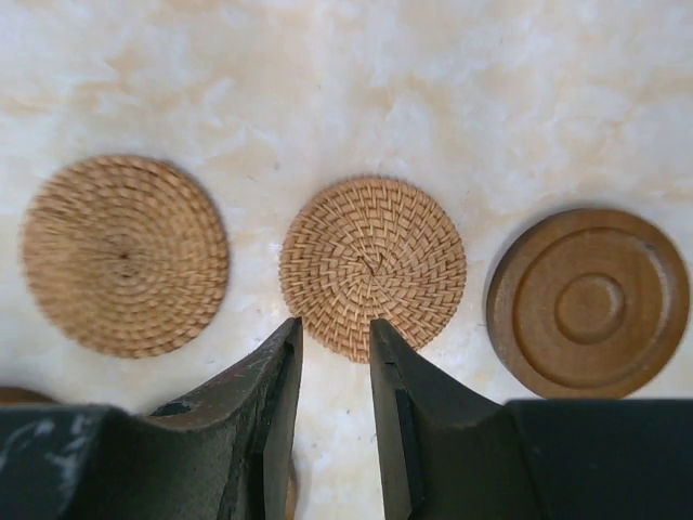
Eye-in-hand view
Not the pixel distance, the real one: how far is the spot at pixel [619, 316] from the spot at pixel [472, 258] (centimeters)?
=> 9 centimeters
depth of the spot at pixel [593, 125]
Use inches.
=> 9 inches
